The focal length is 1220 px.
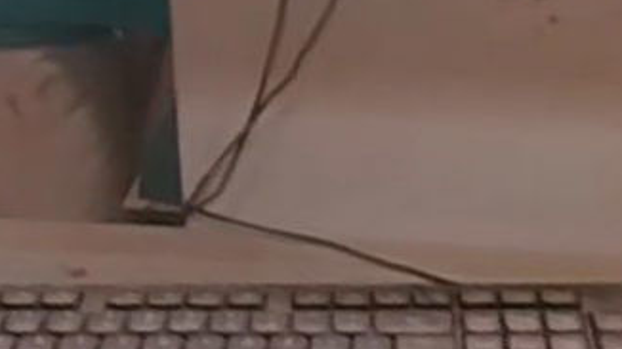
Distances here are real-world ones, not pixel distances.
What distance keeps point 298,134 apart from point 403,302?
124 mm

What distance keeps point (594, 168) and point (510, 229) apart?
0.179 ft

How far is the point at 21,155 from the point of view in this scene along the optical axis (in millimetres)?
2194

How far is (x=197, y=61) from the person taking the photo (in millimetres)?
639

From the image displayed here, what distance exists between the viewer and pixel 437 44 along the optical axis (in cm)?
62.0

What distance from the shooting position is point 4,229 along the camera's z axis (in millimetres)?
686

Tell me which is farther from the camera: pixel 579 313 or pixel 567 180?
pixel 567 180

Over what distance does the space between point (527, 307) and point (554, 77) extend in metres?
0.127

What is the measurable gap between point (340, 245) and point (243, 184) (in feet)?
0.207

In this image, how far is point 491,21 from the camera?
2.006 ft

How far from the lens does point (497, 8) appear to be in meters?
0.608

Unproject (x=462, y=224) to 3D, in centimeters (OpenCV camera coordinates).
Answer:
(8.1, 2.6, 64.9)

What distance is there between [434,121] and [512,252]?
0.082 m

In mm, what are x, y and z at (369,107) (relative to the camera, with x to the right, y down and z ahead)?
(30, -35, 638)

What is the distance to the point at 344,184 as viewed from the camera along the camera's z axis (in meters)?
0.653

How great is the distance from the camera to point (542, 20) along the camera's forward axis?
60.6cm

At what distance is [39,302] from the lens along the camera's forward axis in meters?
0.577

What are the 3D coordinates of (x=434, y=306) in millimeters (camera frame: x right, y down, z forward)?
(57, 61, 562)

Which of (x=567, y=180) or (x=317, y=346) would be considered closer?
(x=317, y=346)

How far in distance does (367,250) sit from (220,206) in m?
0.083
